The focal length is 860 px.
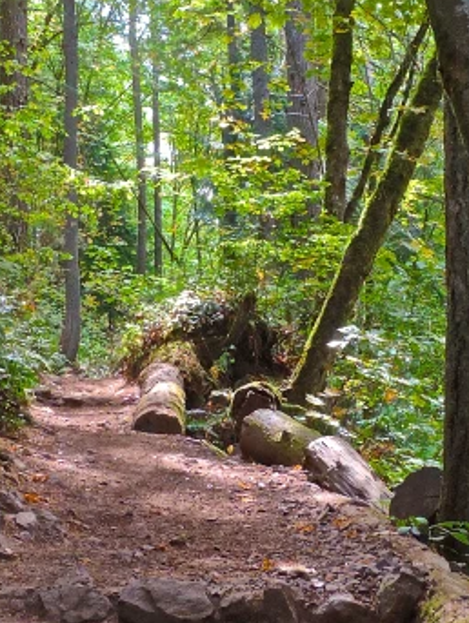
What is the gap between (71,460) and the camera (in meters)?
7.02

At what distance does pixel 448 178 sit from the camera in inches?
203

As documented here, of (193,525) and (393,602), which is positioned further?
(193,525)

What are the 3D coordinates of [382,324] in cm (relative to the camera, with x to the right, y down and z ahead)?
(213, 18, 1237)

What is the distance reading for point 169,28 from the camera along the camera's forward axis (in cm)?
2523

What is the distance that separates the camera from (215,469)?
741cm

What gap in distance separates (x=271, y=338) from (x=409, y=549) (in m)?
7.61

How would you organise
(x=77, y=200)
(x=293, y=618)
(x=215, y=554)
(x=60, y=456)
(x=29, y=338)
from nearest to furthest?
1. (x=293, y=618)
2. (x=215, y=554)
3. (x=60, y=456)
4. (x=29, y=338)
5. (x=77, y=200)

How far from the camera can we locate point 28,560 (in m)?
4.58

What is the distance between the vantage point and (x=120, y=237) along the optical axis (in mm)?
30113

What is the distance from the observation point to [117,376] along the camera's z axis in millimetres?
14025

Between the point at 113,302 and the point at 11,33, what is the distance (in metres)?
10.00

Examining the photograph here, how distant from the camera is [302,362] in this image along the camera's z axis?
9.55 meters

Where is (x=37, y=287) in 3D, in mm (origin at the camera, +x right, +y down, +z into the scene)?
(-3319, -404, 14404)

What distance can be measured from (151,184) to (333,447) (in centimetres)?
912

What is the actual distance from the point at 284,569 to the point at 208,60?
64.0ft

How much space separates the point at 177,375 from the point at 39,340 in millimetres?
1954

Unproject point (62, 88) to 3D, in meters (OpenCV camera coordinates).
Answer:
(-3.47, -4.52, 17.14)

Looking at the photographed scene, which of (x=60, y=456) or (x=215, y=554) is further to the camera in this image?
(x=60, y=456)

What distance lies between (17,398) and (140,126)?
69.7 ft

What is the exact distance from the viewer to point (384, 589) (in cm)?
423

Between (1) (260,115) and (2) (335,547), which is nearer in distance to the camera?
(2) (335,547)

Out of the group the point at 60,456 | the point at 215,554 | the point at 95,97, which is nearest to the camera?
the point at 215,554
